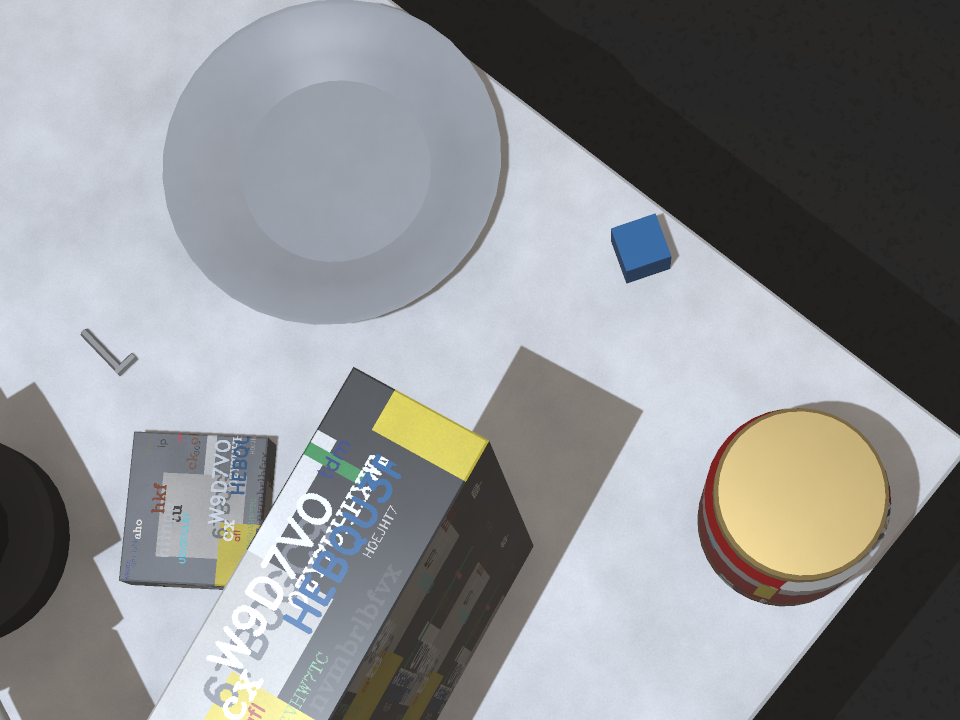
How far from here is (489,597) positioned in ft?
2.841

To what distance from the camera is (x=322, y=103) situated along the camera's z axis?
99.6 centimetres

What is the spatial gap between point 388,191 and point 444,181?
0.032 meters

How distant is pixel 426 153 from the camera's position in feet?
3.231

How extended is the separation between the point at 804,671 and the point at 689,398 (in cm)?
85.5

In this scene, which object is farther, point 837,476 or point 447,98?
point 447,98

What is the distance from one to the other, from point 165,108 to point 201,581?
0.895 feet

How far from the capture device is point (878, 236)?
1.818 metres

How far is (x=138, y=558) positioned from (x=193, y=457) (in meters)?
0.059

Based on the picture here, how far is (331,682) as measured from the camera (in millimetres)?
612

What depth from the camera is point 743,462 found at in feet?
2.715

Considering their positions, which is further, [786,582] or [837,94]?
[837,94]

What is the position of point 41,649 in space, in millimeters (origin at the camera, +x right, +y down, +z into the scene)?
(-232, 153, 946)

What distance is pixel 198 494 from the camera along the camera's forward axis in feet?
3.054

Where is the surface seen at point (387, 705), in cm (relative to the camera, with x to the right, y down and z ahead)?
(-3.7, 14.0, 72.2)

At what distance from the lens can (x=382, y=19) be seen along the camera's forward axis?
986 millimetres

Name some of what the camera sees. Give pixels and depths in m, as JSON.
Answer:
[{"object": "jar", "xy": [793, 506], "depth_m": 0.821}, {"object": "hex key", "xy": [108, 354], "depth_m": 0.973}]

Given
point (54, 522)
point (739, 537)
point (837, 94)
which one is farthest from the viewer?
point (837, 94)
